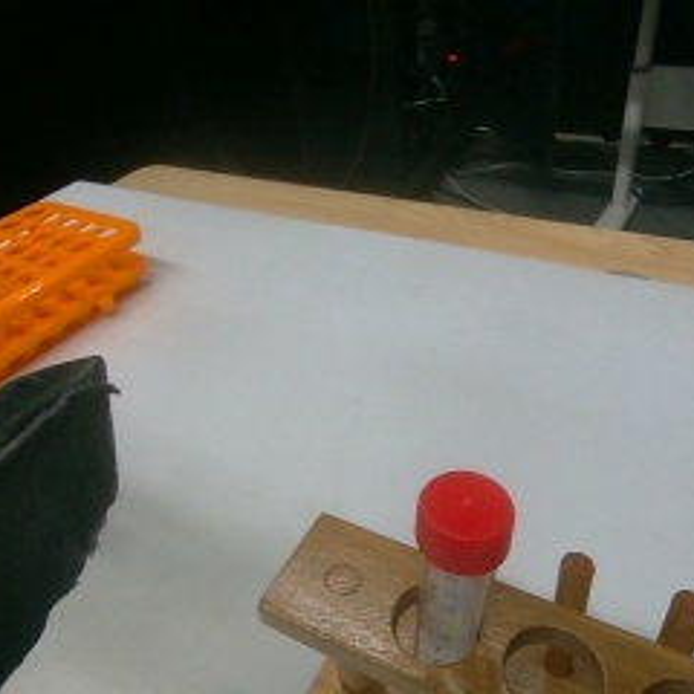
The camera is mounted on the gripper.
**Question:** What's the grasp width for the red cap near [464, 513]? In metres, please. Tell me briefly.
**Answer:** I'd put it at 0.019 meters.

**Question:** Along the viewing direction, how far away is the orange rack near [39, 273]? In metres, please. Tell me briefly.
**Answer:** About 0.408 meters from the camera.

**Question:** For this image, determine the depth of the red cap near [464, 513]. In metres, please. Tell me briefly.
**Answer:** The red cap near [464, 513] sits about 0.130 meters away.

